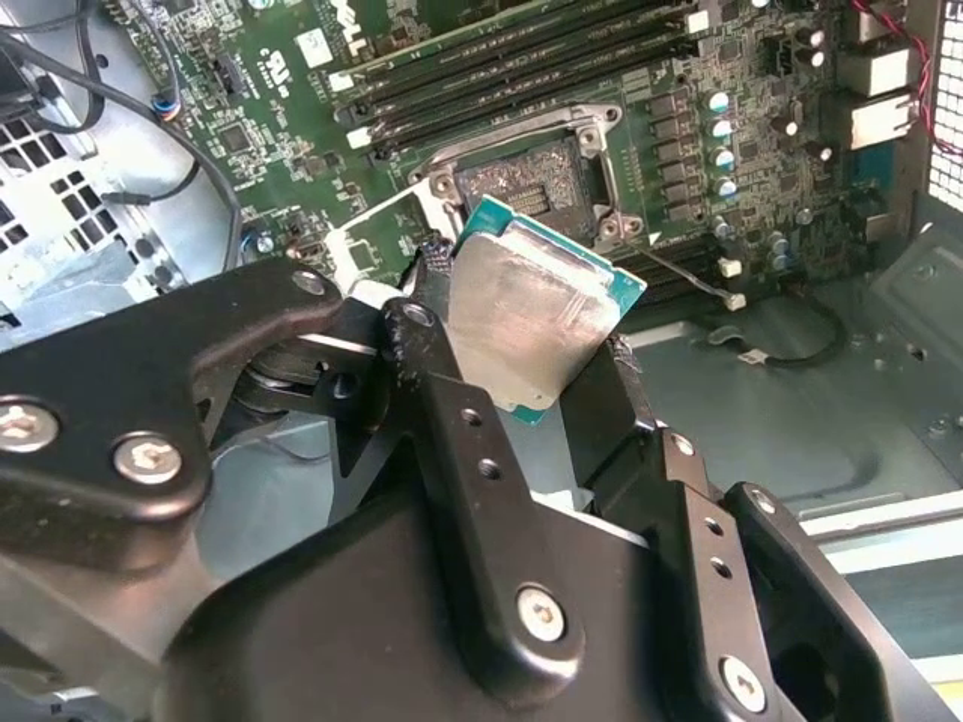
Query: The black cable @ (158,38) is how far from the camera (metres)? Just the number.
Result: 0.251
